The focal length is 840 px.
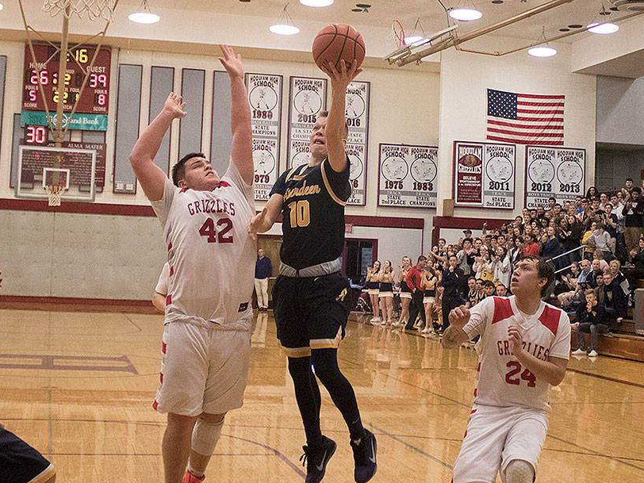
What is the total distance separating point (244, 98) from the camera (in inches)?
165

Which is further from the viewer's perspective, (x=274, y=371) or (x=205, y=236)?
(x=274, y=371)

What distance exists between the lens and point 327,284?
425cm

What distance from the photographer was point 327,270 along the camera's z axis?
4.26 m

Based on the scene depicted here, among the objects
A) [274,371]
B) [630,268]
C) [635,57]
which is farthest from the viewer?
[635,57]

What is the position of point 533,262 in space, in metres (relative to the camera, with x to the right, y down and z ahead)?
(1.03, 0.11, 4.19)

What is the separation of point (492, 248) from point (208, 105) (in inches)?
336

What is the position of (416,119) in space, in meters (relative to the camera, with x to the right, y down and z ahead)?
(2.62, -3.40, 23.78)

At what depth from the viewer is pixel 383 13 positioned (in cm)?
2070

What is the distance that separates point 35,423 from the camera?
6.70 metres

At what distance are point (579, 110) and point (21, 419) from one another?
19.4m

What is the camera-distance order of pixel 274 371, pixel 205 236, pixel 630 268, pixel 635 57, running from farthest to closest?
pixel 635 57 > pixel 630 268 > pixel 274 371 > pixel 205 236

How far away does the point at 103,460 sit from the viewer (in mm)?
5675

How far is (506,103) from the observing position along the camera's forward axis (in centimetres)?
2266

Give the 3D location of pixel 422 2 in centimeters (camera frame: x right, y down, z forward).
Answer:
(229, -550, 1978)

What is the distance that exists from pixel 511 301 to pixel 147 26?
719 inches

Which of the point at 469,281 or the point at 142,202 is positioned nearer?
the point at 469,281

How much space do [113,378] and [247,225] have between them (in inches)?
233

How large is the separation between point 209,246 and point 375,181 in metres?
19.7

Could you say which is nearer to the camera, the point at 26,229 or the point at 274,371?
the point at 274,371

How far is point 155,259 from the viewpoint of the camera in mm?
22299

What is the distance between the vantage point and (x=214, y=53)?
22147 mm

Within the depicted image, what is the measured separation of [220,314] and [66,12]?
1447 cm
